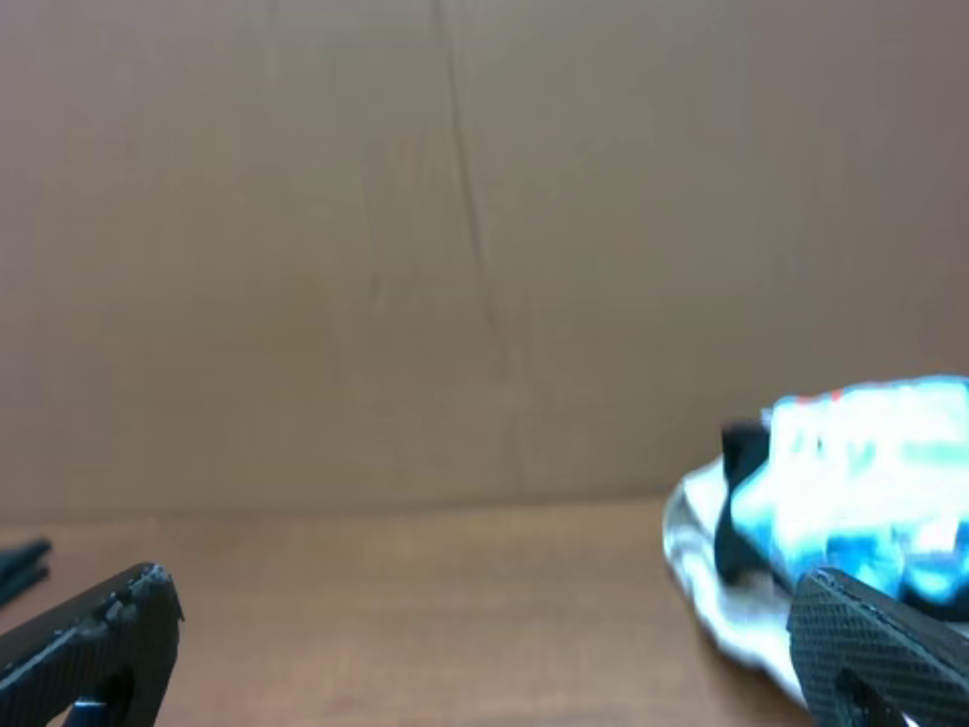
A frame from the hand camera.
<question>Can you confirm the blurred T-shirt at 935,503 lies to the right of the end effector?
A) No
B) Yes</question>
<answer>B) Yes</answer>
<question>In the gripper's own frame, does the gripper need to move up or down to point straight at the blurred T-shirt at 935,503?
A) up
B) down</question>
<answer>B) down</answer>
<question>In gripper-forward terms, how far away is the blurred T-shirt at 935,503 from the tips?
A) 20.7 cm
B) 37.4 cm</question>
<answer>A) 20.7 cm</answer>
